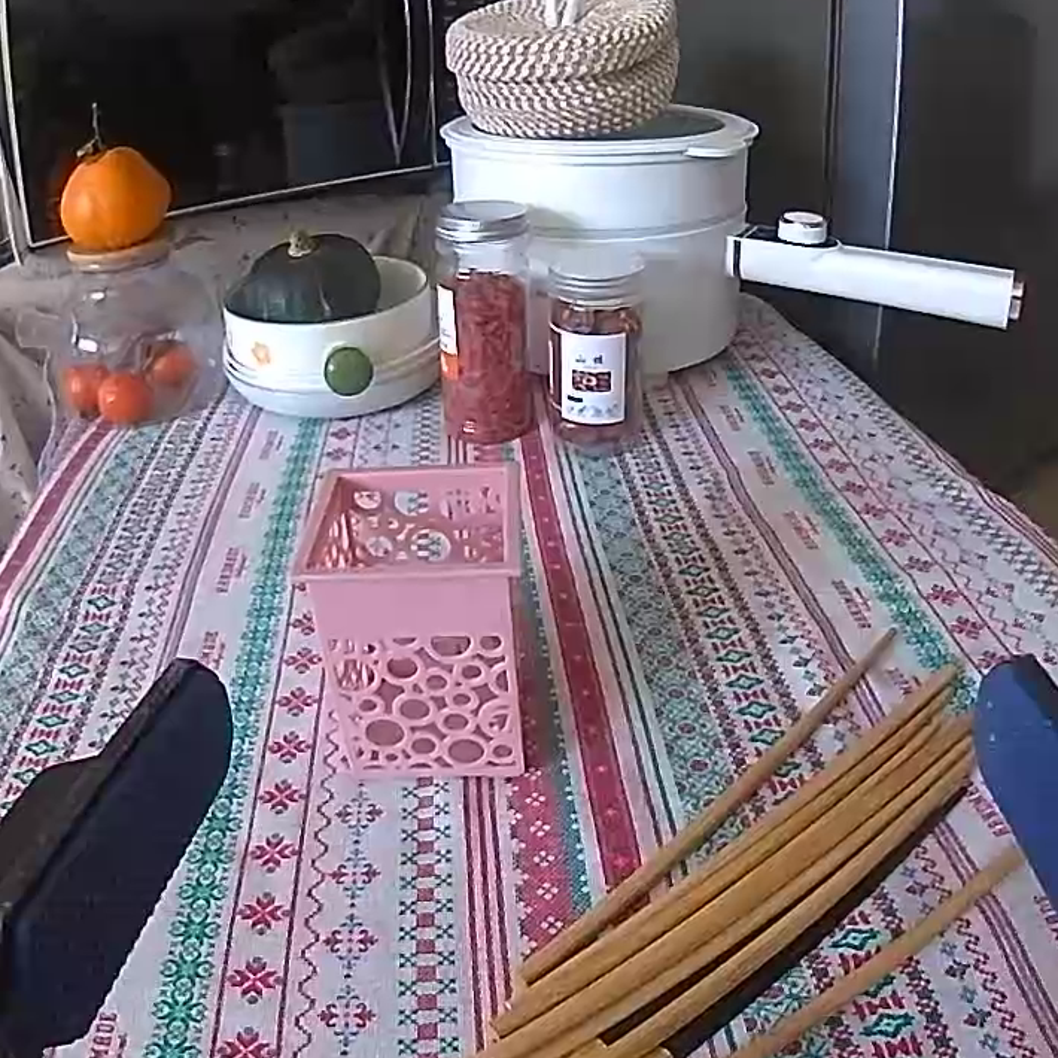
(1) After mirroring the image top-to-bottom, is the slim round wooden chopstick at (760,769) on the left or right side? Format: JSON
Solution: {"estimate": "right"}
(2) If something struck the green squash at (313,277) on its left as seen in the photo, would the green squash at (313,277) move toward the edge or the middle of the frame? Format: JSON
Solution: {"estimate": "the middle"}
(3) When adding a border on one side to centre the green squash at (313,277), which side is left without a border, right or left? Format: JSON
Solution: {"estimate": "right"}
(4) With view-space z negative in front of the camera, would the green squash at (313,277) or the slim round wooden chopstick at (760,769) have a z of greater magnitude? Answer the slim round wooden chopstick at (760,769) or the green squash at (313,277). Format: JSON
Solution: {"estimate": "the green squash"}
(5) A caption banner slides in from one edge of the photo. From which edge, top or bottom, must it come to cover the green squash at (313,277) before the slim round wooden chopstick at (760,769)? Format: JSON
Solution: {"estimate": "top"}
